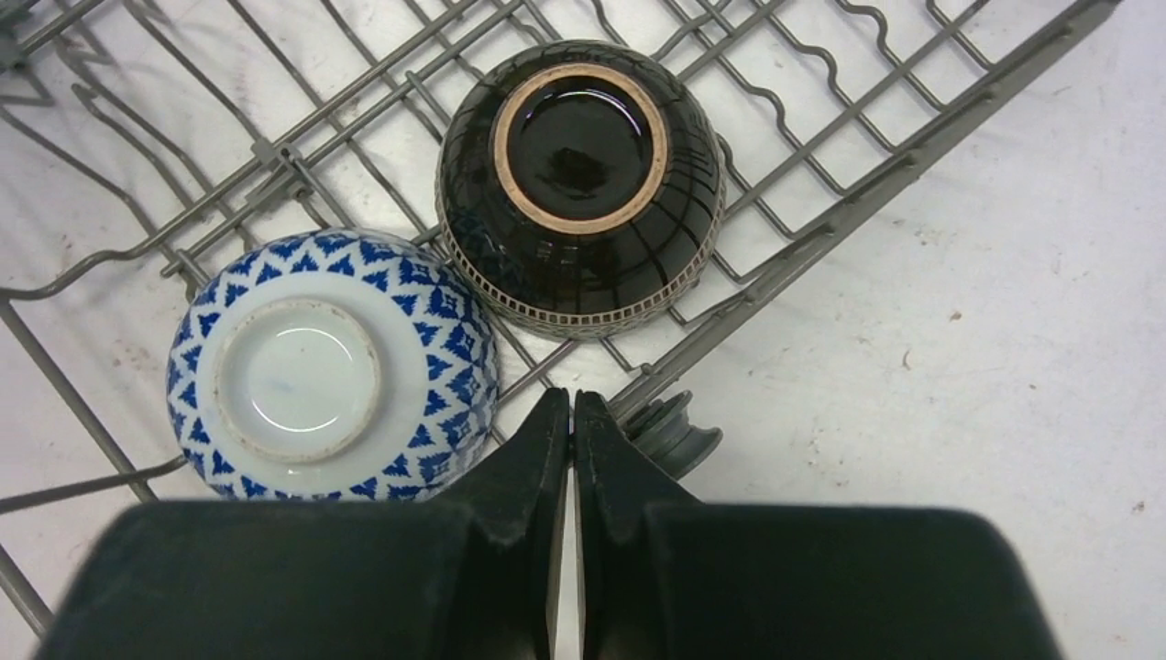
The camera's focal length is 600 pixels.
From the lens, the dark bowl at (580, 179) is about 17.5 cm away.
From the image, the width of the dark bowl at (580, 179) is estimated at 9.2 cm.
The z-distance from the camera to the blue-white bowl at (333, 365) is 18.1 cm.
